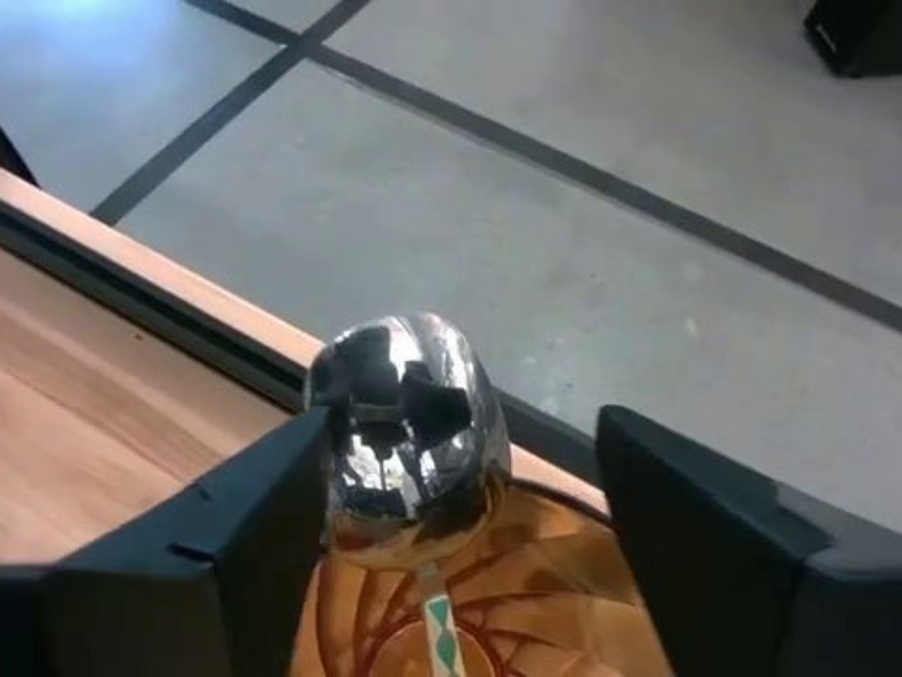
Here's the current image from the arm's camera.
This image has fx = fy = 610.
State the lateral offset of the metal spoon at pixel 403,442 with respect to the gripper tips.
The lateral offset of the metal spoon at pixel 403,442 from the gripper fingertips is 1.5 centimetres to the left.

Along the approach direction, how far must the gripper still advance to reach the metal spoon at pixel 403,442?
The along-axis distance from the fingertips to the metal spoon at pixel 403,442 works out to 0.7 centimetres.

